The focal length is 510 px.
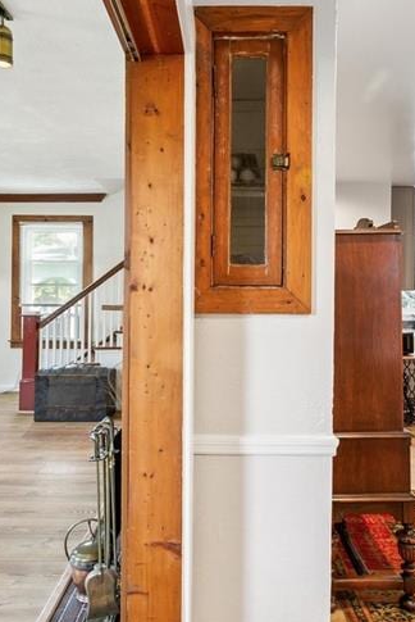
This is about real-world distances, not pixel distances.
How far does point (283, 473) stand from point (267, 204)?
914 mm

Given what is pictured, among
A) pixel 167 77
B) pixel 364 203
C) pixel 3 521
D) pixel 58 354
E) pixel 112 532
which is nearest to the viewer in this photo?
pixel 167 77

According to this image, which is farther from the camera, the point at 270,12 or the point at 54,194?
the point at 54,194

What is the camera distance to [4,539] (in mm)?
2871

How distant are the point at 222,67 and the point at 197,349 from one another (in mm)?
973

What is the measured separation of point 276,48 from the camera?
1706 millimetres

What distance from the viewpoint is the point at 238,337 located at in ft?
5.63

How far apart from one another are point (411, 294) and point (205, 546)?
567cm

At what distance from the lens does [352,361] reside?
203 centimetres

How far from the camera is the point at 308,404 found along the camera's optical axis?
5.58 feet

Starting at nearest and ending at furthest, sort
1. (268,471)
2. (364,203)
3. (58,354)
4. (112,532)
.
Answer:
(268,471)
(112,532)
(364,203)
(58,354)

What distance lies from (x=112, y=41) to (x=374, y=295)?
2.01 meters

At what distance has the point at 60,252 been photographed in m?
6.96

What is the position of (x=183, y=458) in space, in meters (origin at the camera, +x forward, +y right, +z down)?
(1.51, -0.07, 0.43)

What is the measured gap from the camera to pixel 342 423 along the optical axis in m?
2.05

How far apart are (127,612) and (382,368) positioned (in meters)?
1.25

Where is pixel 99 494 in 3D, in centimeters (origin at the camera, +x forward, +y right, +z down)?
(213, -44, 75)

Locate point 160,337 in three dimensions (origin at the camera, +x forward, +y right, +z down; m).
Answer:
(1.50, -0.13, 0.08)

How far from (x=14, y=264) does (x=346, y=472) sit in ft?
19.6

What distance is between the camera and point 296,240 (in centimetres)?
169

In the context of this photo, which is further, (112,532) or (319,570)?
(112,532)

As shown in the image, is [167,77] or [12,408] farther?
[12,408]

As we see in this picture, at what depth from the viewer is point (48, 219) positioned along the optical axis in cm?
691
